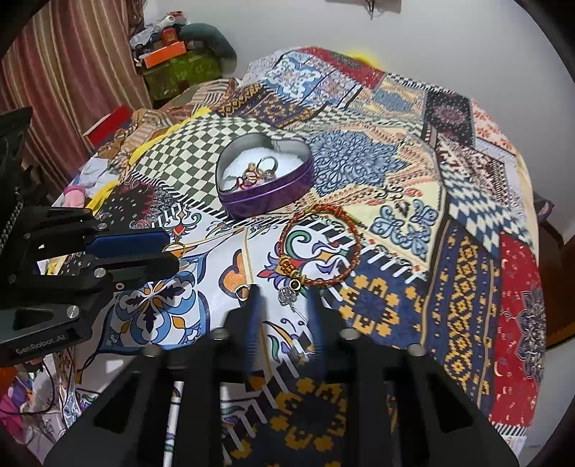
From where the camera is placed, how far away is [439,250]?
144mm

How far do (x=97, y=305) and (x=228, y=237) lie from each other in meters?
0.12

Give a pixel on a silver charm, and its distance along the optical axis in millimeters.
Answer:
(287,296), 128 millimeters

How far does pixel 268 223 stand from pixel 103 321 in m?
0.15

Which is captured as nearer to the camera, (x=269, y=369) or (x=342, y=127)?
(x=269, y=369)

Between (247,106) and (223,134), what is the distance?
13.7 centimetres

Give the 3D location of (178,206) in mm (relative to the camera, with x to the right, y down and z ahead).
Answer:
(-116, -36, 237)

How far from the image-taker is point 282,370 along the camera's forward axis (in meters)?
0.10

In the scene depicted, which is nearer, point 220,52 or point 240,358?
point 240,358

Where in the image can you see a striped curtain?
[54, 89]

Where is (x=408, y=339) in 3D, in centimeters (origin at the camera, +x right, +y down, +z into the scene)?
(7.5, 5.9, 10.4)

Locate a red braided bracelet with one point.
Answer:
(319, 247)

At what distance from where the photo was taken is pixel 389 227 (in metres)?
0.15

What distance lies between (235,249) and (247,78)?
532mm

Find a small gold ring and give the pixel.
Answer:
(242,292)

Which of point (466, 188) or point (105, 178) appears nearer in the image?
point (466, 188)

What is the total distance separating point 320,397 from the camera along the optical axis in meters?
0.09

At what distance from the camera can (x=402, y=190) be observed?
0.17 m

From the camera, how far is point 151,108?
52.42 inches

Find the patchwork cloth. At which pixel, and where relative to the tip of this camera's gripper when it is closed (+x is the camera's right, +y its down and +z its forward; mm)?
(467, 269), offset (158, -9, 8)

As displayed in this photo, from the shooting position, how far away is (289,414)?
0.276 feet

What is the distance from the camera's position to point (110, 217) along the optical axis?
234 millimetres

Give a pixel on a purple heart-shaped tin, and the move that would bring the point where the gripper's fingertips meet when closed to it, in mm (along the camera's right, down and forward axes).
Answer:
(272, 200), offset (-7, -70, 72)
